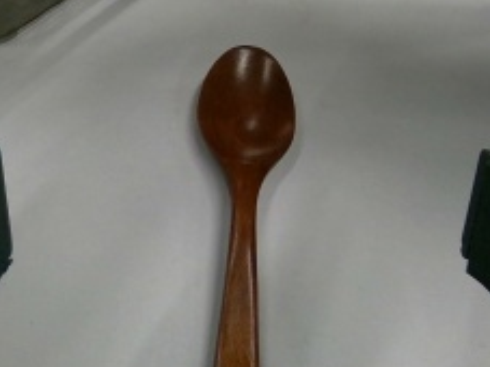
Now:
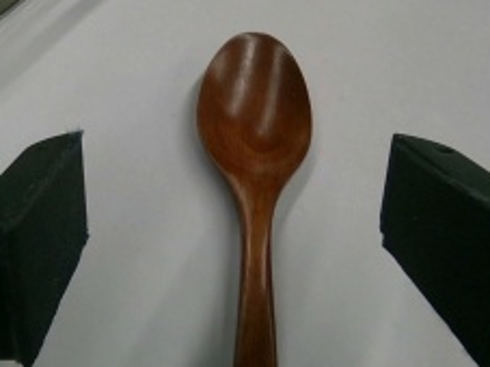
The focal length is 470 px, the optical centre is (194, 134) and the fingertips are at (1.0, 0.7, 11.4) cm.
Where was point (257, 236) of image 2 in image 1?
[245, 206]
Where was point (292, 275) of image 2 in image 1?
[276, 241]
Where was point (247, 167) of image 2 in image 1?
[237, 153]
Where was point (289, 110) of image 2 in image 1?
[276, 110]
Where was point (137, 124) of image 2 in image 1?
[144, 117]
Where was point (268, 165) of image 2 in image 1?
[256, 152]
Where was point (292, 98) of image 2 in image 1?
[278, 100]
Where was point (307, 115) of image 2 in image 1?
[291, 115]
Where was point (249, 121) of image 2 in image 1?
[241, 117]
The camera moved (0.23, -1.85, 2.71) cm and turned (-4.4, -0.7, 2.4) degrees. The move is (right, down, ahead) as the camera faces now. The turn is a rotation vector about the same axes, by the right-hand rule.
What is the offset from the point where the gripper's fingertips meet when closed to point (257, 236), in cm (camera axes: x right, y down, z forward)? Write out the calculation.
Match in image 1: (245, 206)
Lens distortion: small
With the camera's turn undone = (245, 206) rotated by (4.4, 0.7, -2.4) degrees = (253, 167)
Disparity in y = 167 - 236 = -69 px
Pixels from centre = 167 - 134 = 33 px
Depth = (focal length * move down - pixels from centre * move ahead) / disparity = (470 * (-1.85) - 33 * 2.71) / (-69) = (-869.5 - 89.43) / (-69) = -958.93 / (-69) = 13.9 cm
Right of the camera = (x - centre x) * depth / focal length = (257 - 194) * 13.9 / 470 = 1.9 cm
Down from the camera = (y - centre y) * depth / focal length = (236 - 134) * 13.9 / 470 = 3.0 cm
Offset = (right, down, depth) - fingertips = (1.9, 3.0, 13.9) - (1.0, 0.7, 11.4) = (0.9, 2.3, 2.5) cm
Would the fingertips close on that exact spot? no
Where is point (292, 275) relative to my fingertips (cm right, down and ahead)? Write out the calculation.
Match in image 1: (276, 241)
Lens distortion: small
With the camera's turn undone = (276, 241) rotated by (4.4, 0.7, -2.4) degrees = (284, 200)
Disparity in y = 200 - 275 = -75 px
Pixels from centre = 200 - 134 = 66 px
Depth = (focal length * move down - pixels from centre * move ahead) / disparity = (470 * (-1.85) - 66 * 2.71) / (-75) = (-869.5 - 178.86) / (-75) = -1048.36 / (-75) = 14.0 cm
Right of the camera = (x - centre x) * depth / focal length = (292 - 194) * 14.0 / 470 = 2.9 cm
Down from the camera = (y - centre y) * depth / focal length = (275 - 134) * 14.0 / 470 = 4.2 cm
Offset = (right, down, depth) - fingertips = (2.9, 4.2, 14.0) - (1.0, 0.7, 11.4) = (1.9, 3.5, 2.6) cm
Would the fingertips close on that exact spot? no
